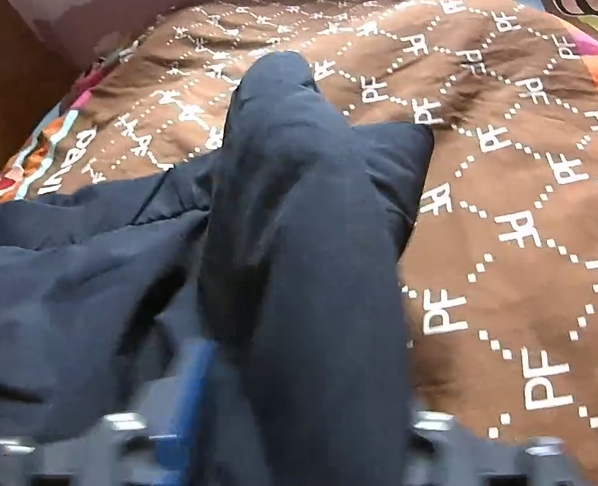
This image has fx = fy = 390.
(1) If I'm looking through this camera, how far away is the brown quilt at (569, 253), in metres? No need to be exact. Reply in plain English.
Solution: It's 0.19 meters away.
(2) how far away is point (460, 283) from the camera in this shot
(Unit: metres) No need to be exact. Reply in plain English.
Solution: Maybe 0.22 meters.
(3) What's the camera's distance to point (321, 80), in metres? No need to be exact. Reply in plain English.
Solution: 0.39 meters or so.
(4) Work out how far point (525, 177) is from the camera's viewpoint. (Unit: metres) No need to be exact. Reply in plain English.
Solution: Approximately 0.24 meters.
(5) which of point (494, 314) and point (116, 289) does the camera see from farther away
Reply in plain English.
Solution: Point (494, 314) is further away.
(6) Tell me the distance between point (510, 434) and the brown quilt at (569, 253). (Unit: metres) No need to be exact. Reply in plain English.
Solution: Roughly 0.11 meters.
